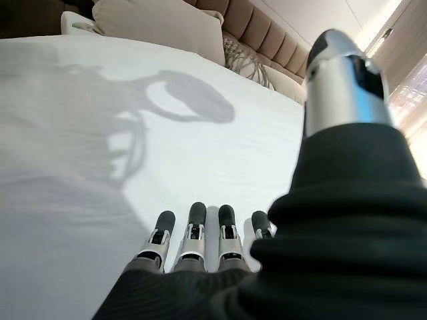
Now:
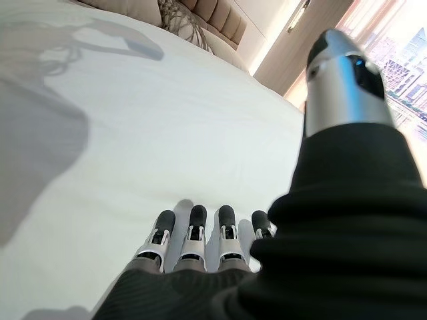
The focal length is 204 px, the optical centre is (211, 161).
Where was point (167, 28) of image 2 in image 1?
[230, 68]
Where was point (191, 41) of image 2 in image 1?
[251, 78]
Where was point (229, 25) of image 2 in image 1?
[294, 60]
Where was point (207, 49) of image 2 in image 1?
[267, 85]
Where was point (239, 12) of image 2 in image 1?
[307, 47]
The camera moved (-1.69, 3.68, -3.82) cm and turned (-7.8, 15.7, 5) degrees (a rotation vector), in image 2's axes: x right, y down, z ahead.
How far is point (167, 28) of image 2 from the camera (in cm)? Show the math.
Match in image 1: (230, 68)
Lens distortion: small
With the camera's turn undone = (230, 68) rotated by (7.8, -15.7, -5) degrees = (163, 31)
Disparity in x = 163 − 167 = -4 px, too small to triangulate
Depth ≈ 94.4 cm
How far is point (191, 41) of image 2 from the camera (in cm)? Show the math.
Match in image 1: (251, 78)
Lens distortion: small
With the camera's turn undone = (251, 78) rotated by (7.8, -15.7, -5) degrees = (186, 44)
Disparity in x = 186 − 191 = -5 px, too small to triangulate
Depth ≈ 102.6 cm
